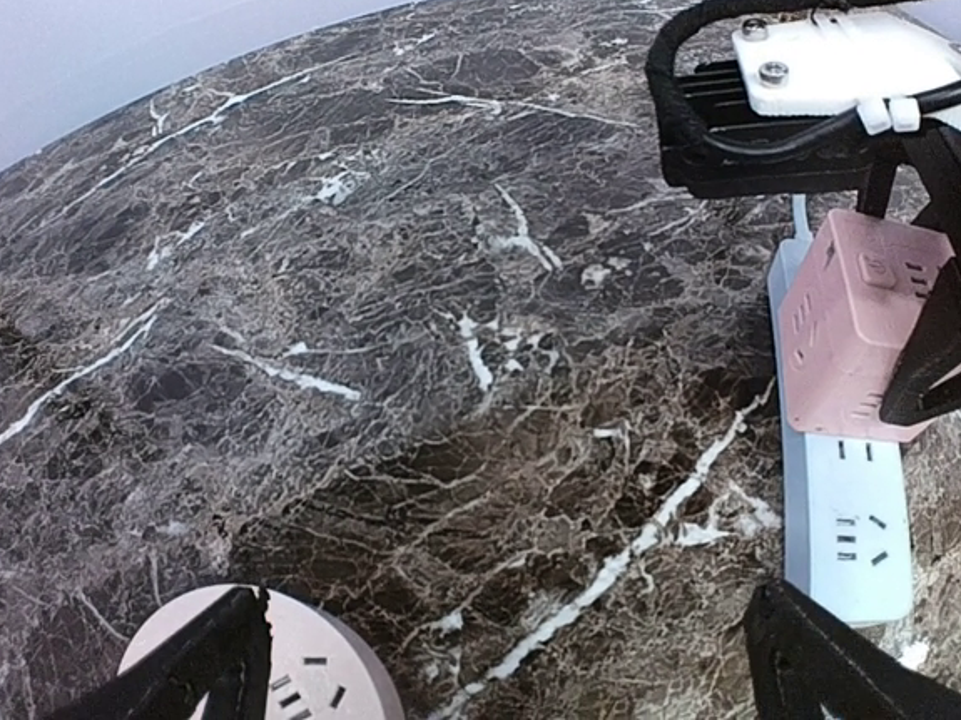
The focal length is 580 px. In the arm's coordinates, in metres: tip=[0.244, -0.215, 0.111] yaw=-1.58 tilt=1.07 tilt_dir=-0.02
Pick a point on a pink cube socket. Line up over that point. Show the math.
Pink cube socket: at (853, 306)
Spot straight below the gripper: (515, 661)
Error right in the image: about 0.104 m
Error up in the image: about 0.081 m
Image right, in the arm's axes = (cos(yaw), sin(yaw)) = (cos(-1.58), sin(-1.58)) = (-0.009, -1.000)
Image up, in the arm's axes = (-sin(yaw), cos(yaw)) = (1.000, -0.009)
Move = error right * image right + error up * image up = 0.104 * (-0.009, -1.000) + 0.081 * (1.000, -0.009) = (0.080, -0.105) m
Goal = tip + move = (0.244, -0.215) + (0.080, -0.105) = (0.324, -0.320) m
Distance to move = sqrt(0.080^2 + (-0.105)^2) = 0.132 m
Lined up to begin with (within 0.02 m)? 0.132 >= 0.02, so no
